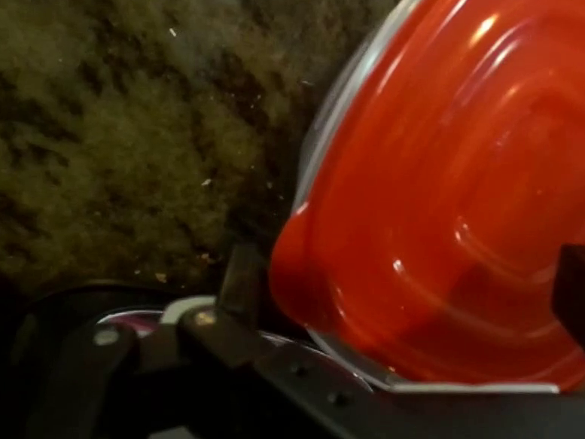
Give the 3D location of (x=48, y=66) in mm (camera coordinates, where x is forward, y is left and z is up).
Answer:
(201, 89, 56)

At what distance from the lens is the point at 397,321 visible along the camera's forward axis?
195 mm

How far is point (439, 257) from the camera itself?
19.6cm

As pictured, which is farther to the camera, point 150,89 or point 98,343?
point 150,89

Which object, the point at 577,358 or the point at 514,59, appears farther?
the point at 577,358

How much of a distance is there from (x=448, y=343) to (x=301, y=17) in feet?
0.46

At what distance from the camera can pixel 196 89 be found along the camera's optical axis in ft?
0.73

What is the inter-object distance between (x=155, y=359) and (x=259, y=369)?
30 mm

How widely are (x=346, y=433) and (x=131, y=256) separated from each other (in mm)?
177

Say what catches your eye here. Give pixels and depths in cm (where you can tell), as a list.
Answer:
- container lid (530, 159)
- countertop (77, 107): 20.9 cm

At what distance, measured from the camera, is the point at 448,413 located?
9.0 centimetres

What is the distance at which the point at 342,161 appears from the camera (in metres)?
0.16

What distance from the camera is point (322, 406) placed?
83 mm

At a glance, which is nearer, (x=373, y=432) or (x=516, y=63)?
(x=373, y=432)

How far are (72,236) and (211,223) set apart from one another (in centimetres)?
5.6

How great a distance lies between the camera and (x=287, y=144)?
243 millimetres

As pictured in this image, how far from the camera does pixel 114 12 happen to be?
202 millimetres

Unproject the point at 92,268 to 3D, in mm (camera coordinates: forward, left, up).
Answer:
(232, 83, -20)
